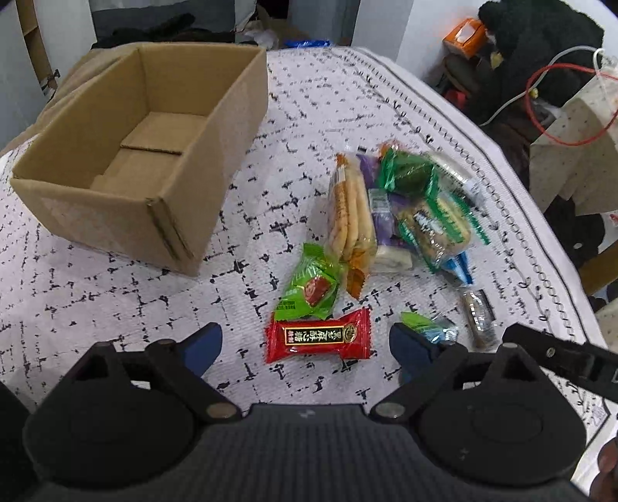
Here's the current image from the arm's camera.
Compare the depth of the tabletop @ (x=97, y=294) and pixel (x=515, y=104). Which is farther? Reply in plain English. Answer: Pixel (x=515, y=104).
Check: pixel (x=289, y=309) nearer than 0.1 m to camera? Reply YES or NO. Answer: NO.
What depth does the camera see the red snack bar @ (x=319, y=340) at? Reply in plain English. Answer: 0.171 m from the camera.
How far is pixel (x=501, y=61) from where the picture was taken? Reply in plain English. Answer: I'd say 0.484 m.
What depth would a depth sensor at the camera report for pixel (x=475, y=167)? Reply in plain English. Answer: Pixel (x=475, y=167) sits about 0.278 m away.
how far between the tabletop @ (x=97, y=294) and the red snack bar @ (x=319, y=340)
Reply in plain English. Answer: Looks like 0.176 m.
